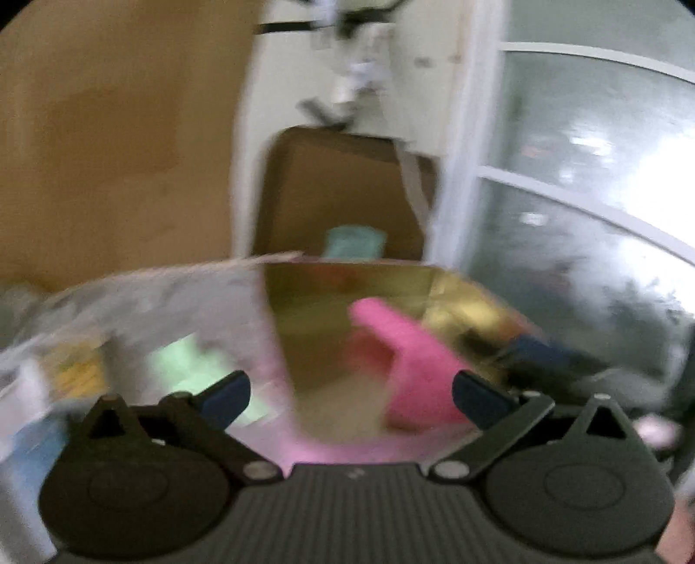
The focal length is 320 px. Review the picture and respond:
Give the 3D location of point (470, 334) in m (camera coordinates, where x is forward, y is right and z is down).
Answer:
(0.435, 0.161, 0.052)

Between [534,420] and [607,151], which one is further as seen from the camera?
[607,151]

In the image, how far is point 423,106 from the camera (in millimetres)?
514

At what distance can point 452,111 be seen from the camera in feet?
1.759

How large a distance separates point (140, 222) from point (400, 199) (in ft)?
1.366

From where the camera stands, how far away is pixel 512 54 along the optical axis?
1.371ft

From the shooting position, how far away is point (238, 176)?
15.61 inches

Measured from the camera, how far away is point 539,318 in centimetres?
47.9

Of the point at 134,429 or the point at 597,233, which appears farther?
the point at 597,233

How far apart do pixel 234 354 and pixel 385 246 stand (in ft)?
1.139

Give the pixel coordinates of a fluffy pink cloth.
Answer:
[413,360]

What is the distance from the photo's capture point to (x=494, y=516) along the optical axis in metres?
0.044

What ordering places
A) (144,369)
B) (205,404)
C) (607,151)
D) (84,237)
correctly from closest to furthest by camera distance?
(205,404) < (144,369) < (84,237) < (607,151)

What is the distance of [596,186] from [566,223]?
8.1 cm

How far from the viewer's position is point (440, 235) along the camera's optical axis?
24.26 inches

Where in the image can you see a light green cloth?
[187,365]

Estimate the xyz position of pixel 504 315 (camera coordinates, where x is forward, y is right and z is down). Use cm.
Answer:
(38.1, 18.8, 2.2)

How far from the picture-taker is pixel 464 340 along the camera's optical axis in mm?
422

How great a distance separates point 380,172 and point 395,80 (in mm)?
175
